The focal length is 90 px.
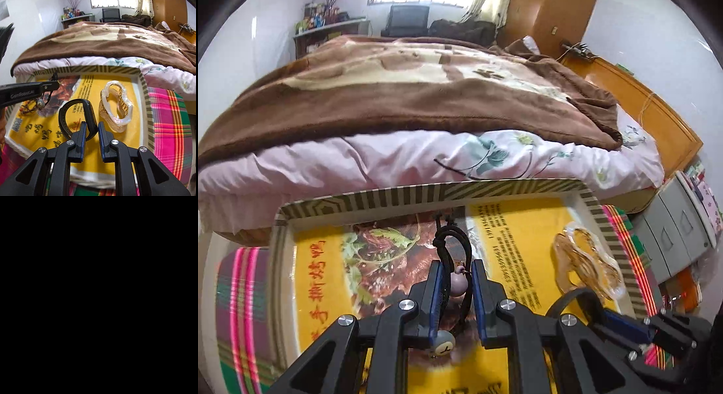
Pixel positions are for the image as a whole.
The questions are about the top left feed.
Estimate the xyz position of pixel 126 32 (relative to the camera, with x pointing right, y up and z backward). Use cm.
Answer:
(30.4, 67.9, -74.9)

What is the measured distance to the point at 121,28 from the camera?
88.7 centimetres

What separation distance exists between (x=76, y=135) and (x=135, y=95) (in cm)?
15.2

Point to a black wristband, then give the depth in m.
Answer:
(89, 114), 0.118 m

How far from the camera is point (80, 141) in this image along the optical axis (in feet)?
0.26

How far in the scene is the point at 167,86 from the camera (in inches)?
12.56

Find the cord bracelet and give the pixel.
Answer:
[42, 102]

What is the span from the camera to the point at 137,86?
0.21m

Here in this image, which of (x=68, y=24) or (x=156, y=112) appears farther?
(x=68, y=24)

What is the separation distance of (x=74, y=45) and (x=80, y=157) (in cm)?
61.6

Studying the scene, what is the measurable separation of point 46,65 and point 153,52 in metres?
0.63

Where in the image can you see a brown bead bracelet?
[28, 108]

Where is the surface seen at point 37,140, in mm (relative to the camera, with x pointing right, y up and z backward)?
(-118, -84, -140)

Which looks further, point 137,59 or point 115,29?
point 115,29

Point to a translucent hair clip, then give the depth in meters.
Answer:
(116,108), 0.175 meters

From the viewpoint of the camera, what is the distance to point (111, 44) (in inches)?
19.53

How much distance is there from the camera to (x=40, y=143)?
0.14 metres

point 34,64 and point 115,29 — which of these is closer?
point 34,64

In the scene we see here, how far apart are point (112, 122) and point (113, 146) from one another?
6.3 cm

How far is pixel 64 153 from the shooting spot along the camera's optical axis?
61 millimetres

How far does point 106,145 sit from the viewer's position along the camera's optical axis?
7.6 centimetres
